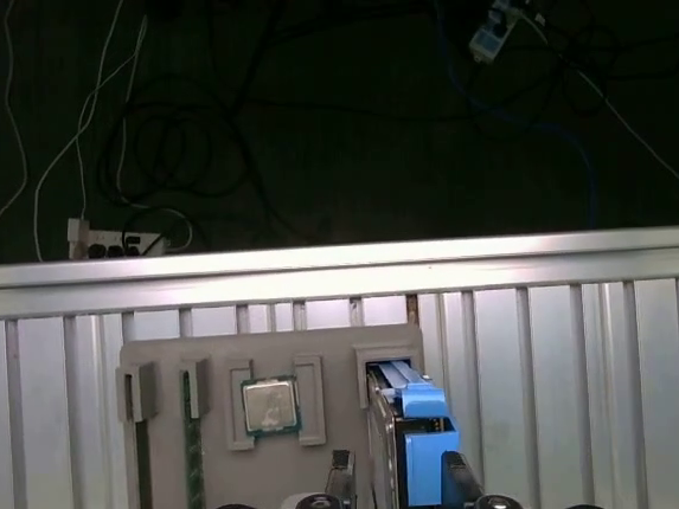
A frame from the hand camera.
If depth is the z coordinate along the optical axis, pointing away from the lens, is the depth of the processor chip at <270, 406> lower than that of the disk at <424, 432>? no
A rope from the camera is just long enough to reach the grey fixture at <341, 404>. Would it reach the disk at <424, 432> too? yes
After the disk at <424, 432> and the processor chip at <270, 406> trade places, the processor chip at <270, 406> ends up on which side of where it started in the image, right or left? right
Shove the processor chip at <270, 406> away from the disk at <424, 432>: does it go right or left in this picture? left
